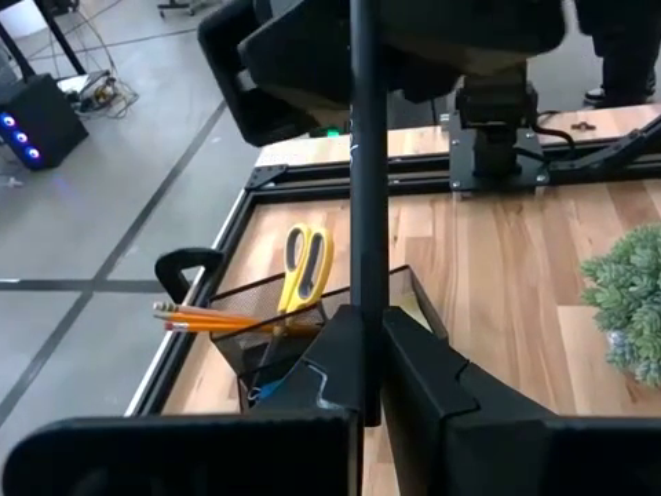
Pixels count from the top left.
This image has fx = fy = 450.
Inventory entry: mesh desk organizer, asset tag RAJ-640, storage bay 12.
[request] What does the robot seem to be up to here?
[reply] Possibly reaching for items in a desk organizer
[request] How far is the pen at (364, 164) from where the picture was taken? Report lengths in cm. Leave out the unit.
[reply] 11
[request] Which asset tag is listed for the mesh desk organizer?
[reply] RAJ-640
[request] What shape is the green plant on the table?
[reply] It is a rounded, bushy clump.
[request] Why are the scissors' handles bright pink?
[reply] The scissors' handles are actually yellow with grey inside the loops, not pink.
